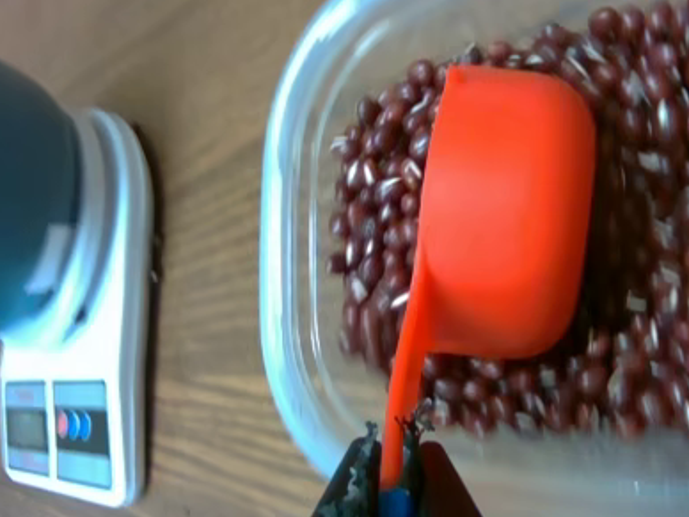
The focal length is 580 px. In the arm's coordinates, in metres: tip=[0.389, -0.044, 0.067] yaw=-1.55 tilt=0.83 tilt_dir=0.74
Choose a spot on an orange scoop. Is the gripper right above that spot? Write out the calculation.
Orange scoop: at (510, 166)
Where the gripper would land: (572, 428)
Error right in the picture ≈ 0.014 m, after correcting for the viewing angle (in raw pixels, the point is left of the landing spot)
Error up in the picture ≈ 0.052 m
Picture right, in the arm's axes = (cos(yaw), sin(yaw)) = (cos(-1.55), sin(-1.55)) = (0.021, -1.000)
Picture up, in the arm's axes = (-sin(yaw), cos(yaw)) = (1.000, 0.021)
Move = error right * picture right + error up * picture up = 0.014 * (0.021, -1.000) + 0.052 * (1.000, 0.021) = (0.052, -0.013) m
Target = tip + move = (0.389, -0.044) + (0.052, -0.013) = (0.441, -0.057) m
Length of the move = sqrt(0.052^2 + (-0.013)^2) = 0.054 m
Lined up (within 0.02 m)? 0.054 >= 0.02, so no
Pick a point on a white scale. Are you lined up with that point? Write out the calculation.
White scale: at (71, 361)
Where the gripper would land: (572, 428)
Error right in the picture ≈ -0.276 m
Error up in the picture ≈ 0.013 m
Picture right, in the arm's axes = (cos(yaw), sin(yaw)) = (cos(-1.55), sin(-1.55)) = (0.021, -1.000)
Picture up, in the arm's axes = (-sin(yaw), cos(yaw)) = (1.000, 0.021)
Move = error right * picture right + error up * picture up = -0.276 * (0.021, -1.000) + 0.013 * (1.000, 0.021) = (0.007, 0.276) m
Target = tip + move = (0.389, -0.044) + (0.007, 0.276) = (0.396, 0.232) m
Length of the move = sqrt(0.007^2 + 0.276^2) = 0.276 m
Lined up (within 0.02 m)? 0.276 >= 0.02, so no
